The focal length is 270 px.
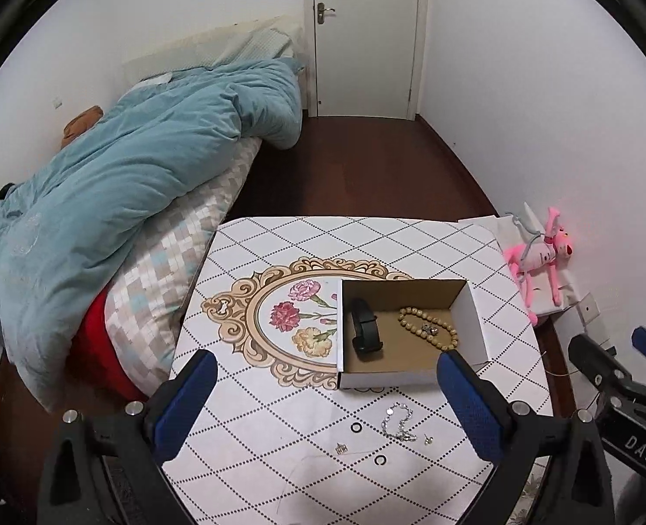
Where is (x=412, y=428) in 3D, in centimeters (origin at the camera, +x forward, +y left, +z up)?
(26.7, -10.8, -20.0)

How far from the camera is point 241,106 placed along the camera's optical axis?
2.098 feet

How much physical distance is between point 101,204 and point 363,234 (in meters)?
0.47

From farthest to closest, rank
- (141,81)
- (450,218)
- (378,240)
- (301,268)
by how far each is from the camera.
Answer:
(141,81), (450,218), (378,240), (301,268)

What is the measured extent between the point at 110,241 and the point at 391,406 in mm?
484

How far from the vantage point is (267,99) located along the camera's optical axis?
75.9 centimetres

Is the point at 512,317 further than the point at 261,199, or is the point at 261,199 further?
the point at 261,199

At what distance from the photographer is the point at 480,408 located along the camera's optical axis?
0.07 metres

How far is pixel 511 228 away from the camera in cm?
81.8

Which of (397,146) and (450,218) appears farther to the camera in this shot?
(397,146)

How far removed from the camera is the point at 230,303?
38.8cm

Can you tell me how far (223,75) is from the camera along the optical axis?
46.31 inches

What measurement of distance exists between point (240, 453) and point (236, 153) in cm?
73.8

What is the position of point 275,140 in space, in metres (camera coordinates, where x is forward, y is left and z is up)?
(0.970, 0.189, 0.486)

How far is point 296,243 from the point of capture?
1.534 feet

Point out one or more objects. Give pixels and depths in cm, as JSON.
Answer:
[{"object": "black wristband", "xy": [365, 330], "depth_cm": 30.5}]

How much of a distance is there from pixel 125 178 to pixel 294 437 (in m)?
0.48

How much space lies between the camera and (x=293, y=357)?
33.4 cm
